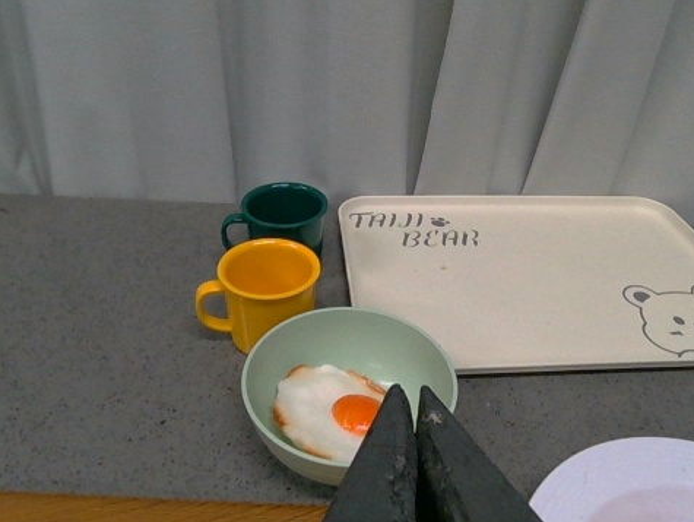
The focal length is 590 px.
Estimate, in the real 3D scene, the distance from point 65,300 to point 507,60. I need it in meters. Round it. Measured point to point, point 65,300 and point 507,60 are 0.46 m apart.
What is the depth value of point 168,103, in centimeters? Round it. From the lens, point 168,103 is about 59 cm away.
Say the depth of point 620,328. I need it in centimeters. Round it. The distance from the camera to point 620,328 is 50 cm.
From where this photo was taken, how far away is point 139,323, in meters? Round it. From the lens, point 139,323 is about 0.48 m away.
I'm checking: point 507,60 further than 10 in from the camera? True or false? true
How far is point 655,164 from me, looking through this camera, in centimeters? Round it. In camera coordinates, point 655,164 has a depth of 64 cm.
